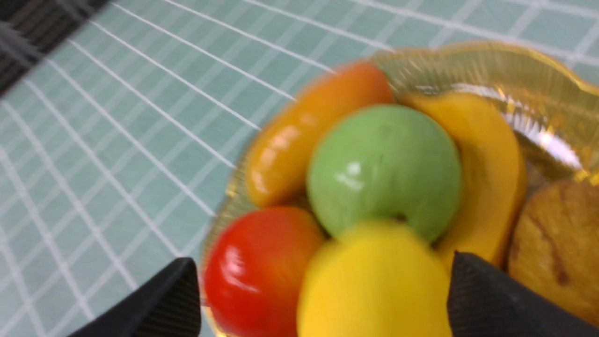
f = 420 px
- 3D distance between the surface at (3,271) and the surface at (135,157) (inches): 5.7
- d(the surface at (203,195), the surface at (204,91)) (inches): 4.8
- the surface at (204,91) depth value (inches): 15.8
- the surface at (3,271) distance to camera (inches): 14.3
- distance camera to the surface at (135,157) (inches): 14.9
- the surface at (271,56)/the surface at (203,195) farther from lens: surface at (271,56)
- the surface at (271,56) → the surface at (165,136) length (inches): 4.9
